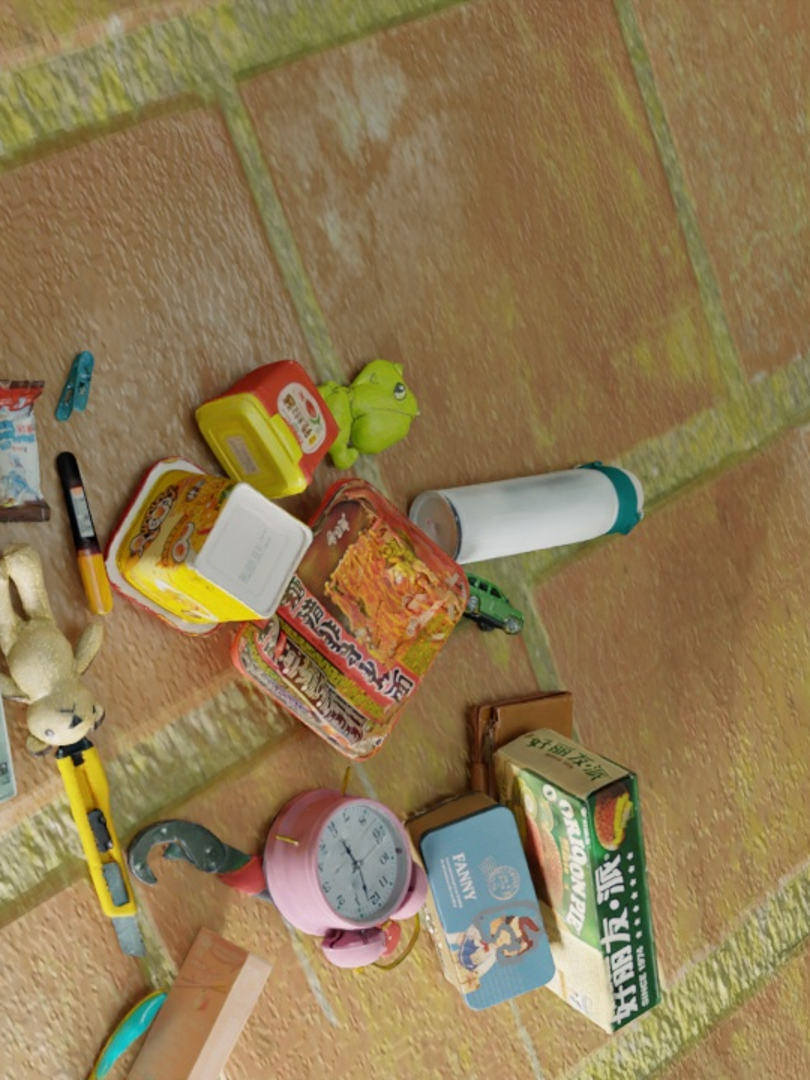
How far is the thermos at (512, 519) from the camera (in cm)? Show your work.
Opposite edges: (422, 531), (644, 494)
Physical span across the line of sight ≈ 19.6 cm
Span in the image = √((644 - 422)² + (531 - 494)²) = 225 px
Focal length ≈ 1380 px
Distance from the camera = focal length × physical span / span in the image = 1380 × 19.6 / 225 = 120.2 cm
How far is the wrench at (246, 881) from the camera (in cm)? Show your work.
Opposite edges: (127, 853), (396, 932)
Physical span across the line of sight ≈ 22.6 cm
Span in the image = √((396 - 127)² + (932 - 853)²) = 280 px
Distance from the camera = focal length × physical span / span in the image = 1380 × 22.6 / 280 = 111.4 cm
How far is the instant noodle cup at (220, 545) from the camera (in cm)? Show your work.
Opposite edges: (125, 508), (284, 593)
Physical span across the line of sight ≈ 13.3 cm
Span in the image = √((284 - 125)² + (593 - 508)²) = 180 px
Distance from the camera = focal length × physical span / span in the image = 1380 × 13.3 / 180 = 102.0 cm
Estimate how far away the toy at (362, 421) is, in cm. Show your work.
Opposite edges: (328, 451), (418, 411)
Physical span across the line of sight ≈ 8.1 cm
Span in the image = √((418 - 328)² + (451 - 411)²) = 98 px
Distance from the camera = focal length × physical span / span in the image = 1380 × 8.1 / 98 = 114.1 cm
